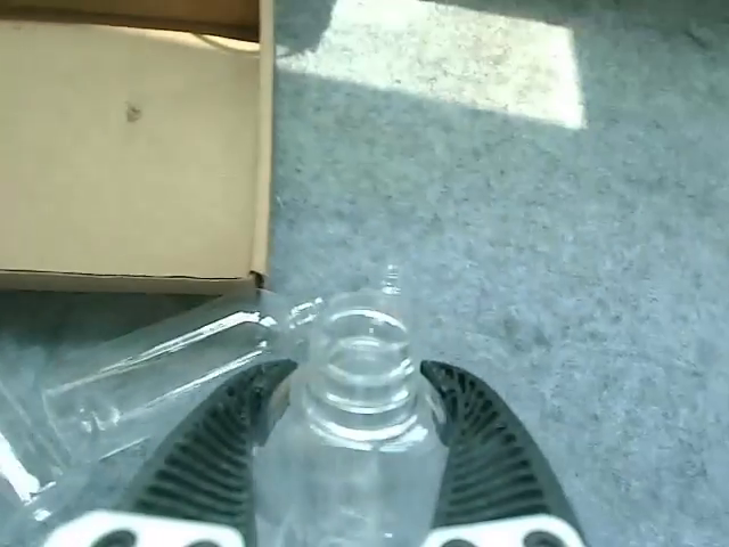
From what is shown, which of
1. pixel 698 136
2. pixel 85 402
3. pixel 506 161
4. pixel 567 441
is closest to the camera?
pixel 85 402

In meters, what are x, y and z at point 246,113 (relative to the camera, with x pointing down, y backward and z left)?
(-0.083, -0.266, 0.068)

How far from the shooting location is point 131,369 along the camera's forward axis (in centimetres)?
22.8

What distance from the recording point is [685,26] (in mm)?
329

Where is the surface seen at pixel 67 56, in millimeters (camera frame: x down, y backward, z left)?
(-109, -258, 156)

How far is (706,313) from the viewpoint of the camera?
0.278 m

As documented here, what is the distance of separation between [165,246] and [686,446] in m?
0.273

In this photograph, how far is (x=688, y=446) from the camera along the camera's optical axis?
25.7 centimetres

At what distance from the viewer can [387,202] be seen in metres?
0.267

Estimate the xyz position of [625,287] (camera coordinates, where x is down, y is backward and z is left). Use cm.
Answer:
(0.7, -27.5, -13.2)

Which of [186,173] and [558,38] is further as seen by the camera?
[558,38]

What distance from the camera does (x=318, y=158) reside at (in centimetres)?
26.7

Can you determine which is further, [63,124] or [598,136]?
[598,136]

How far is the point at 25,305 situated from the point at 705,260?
34.4 cm

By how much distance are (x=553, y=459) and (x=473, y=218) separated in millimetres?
125

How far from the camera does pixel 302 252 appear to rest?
9.97 inches

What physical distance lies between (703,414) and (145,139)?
31.3 cm

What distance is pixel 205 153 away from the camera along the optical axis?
0.844ft

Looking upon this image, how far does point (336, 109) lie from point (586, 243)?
0.152 meters

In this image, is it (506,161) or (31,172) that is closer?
(31,172)

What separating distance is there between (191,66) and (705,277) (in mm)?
298

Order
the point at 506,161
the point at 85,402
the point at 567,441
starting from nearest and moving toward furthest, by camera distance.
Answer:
1. the point at 85,402
2. the point at 567,441
3. the point at 506,161

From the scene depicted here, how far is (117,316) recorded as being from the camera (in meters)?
0.233
